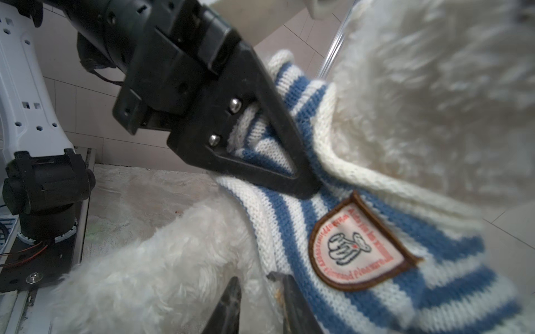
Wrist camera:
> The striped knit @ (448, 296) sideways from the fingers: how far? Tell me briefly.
Laterally, the striped knit @ (448, 296) lies away from the gripper tips by 0.073 m right.
